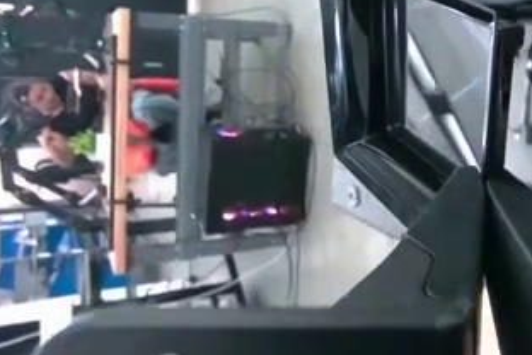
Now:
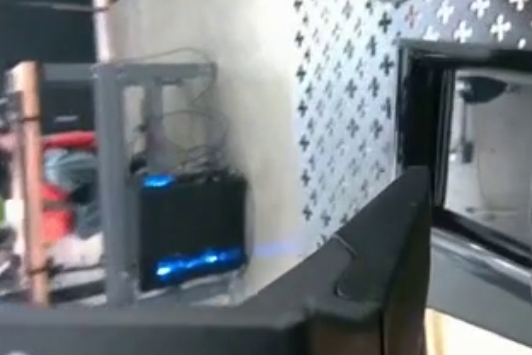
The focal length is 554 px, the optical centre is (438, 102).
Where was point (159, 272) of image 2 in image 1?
[224, 217]
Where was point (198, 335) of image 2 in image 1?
on the gripper
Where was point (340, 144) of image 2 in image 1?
hidden
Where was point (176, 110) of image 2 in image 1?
[252, 66]
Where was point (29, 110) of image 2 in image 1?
[121, 53]
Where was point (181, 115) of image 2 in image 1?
[256, 71]
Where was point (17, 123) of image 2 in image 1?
[111, 65]
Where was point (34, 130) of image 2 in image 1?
[125, 73]
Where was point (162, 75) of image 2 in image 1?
[241, 32]
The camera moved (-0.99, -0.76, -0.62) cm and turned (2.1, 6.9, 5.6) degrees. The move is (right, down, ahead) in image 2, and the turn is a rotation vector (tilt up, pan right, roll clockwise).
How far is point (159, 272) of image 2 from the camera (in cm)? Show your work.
In image 1: (224, 217)
Lens distortion: small
With the camera's turn undone = (224, 217) rotated by (-2.1, -6.9, -5.6) degrees = (155, 271)
Parallax in x = 155 - 159 = -4 px, too small to triangulate
Estimated depth ≈ 246.7 cm
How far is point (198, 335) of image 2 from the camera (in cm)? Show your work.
In image 1: it moves with the camera, so can't triangulate
Estimated depth ≈ 3.4 cm
